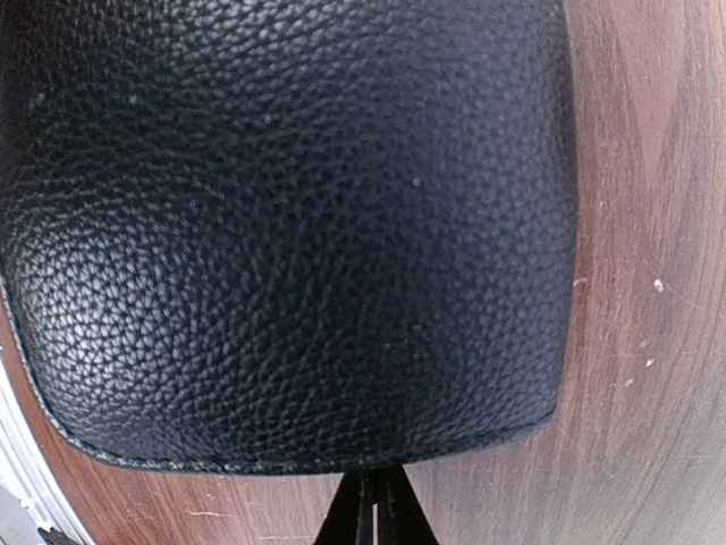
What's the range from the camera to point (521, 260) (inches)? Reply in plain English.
Looks like 2.2 inches.
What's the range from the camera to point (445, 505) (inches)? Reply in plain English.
Looks like 4.1 inches.
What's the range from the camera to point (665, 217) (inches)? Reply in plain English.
Looks like 2.9 inches.
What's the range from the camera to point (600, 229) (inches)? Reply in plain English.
Looks like 3.1 inches.
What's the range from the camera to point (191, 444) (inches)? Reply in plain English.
Looks like 2.1 inches.
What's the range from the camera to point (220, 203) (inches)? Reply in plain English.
Looks like 1.9 inches.
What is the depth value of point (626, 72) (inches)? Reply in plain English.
That's 2.6 inches.
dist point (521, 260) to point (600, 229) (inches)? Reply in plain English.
Estimated: 1.5 inches.
